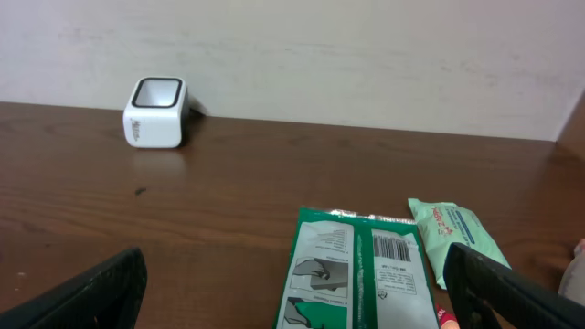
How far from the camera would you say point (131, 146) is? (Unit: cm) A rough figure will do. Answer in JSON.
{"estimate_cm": 49}

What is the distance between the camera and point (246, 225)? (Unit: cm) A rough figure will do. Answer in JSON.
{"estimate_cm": 35}

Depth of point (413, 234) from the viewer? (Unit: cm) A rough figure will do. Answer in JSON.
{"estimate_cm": 33}

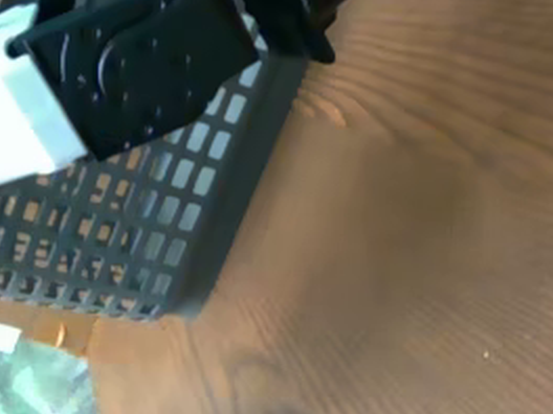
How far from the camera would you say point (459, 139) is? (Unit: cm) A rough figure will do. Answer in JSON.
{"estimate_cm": 40}

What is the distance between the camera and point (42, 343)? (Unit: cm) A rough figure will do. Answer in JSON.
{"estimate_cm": 104}

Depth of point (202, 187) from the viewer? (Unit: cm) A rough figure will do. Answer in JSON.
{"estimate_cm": 63}

